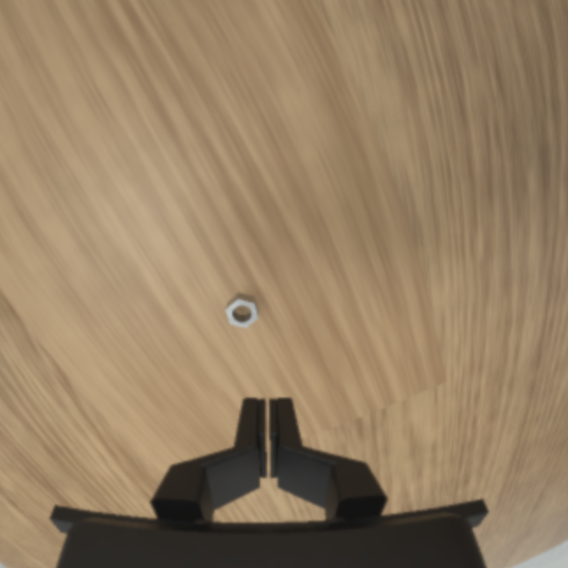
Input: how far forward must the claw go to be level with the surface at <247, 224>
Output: Approximately 9.1 cm.
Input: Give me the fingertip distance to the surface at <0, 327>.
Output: The fingertips are 20.4 cm from the surface at <0, 327>.
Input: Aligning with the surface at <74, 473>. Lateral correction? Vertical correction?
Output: Move the gripper 17.7 cm to the left and 17.0 cm down.
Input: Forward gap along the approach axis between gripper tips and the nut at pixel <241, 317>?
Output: About 8.8 cm, forward only.
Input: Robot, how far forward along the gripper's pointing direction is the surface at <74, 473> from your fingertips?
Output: Approx. 9.0 cm.
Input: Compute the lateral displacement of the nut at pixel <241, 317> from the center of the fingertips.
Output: It comes to 1.4 cm to the left.
